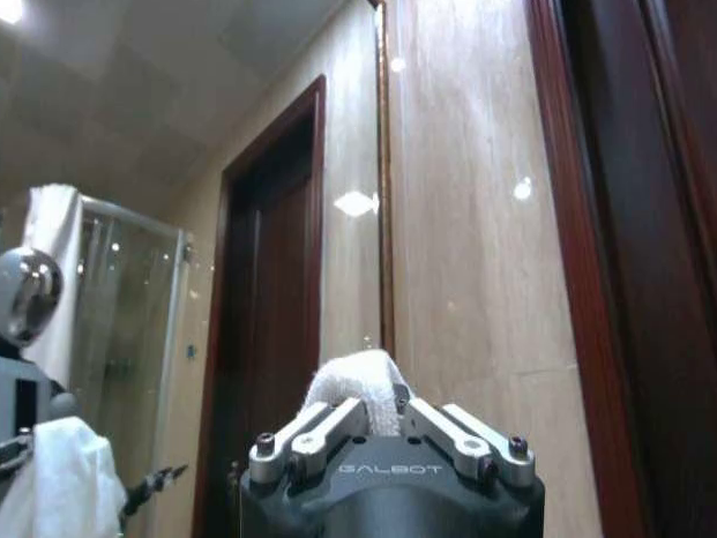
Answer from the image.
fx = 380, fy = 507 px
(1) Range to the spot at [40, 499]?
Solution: 0.610 m
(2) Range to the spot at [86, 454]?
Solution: 0.667 m
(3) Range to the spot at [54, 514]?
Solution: 0.615 m
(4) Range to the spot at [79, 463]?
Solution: 0.657 m
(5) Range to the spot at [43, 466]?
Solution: 0.629 m
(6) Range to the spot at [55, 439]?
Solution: 0.655 m
